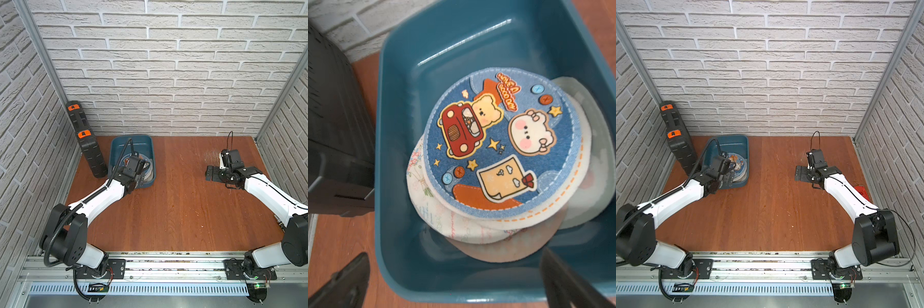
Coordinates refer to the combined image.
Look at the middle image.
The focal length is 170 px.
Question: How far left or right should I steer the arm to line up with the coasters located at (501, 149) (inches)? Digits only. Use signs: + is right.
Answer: +2.0

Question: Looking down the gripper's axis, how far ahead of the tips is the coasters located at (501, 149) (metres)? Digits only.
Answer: 0.117

